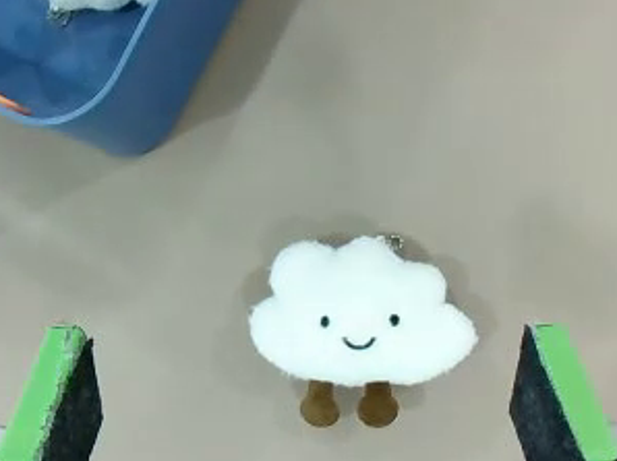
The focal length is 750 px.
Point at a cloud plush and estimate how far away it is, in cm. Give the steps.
Position in the image: (357, 315)
Edge pixels: (250, 316), (455, 308)
Apparent size = √((455 − 250)² + (316 − 308)²) = 205 px
Physical size ≈ 9.7 cm
Depth = focal length × physical size ÷ apparent size = 750 × 9.7 ÷ 205 = 35.5 cm
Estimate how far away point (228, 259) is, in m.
0.397
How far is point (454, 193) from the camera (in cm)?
38.0
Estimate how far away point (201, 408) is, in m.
0.381
